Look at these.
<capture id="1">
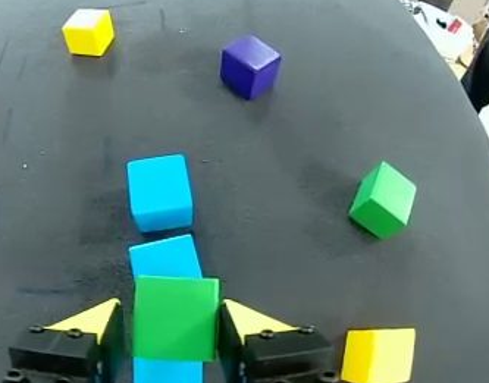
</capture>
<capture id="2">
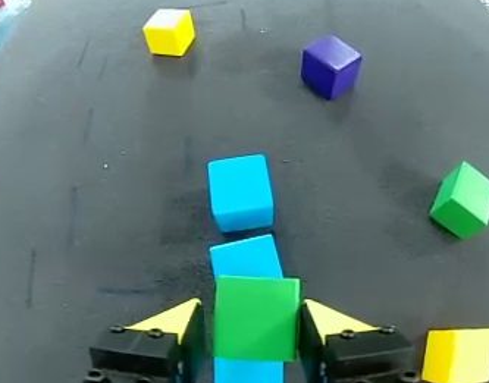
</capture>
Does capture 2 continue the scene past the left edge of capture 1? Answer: yes
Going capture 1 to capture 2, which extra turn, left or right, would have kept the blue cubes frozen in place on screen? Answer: right
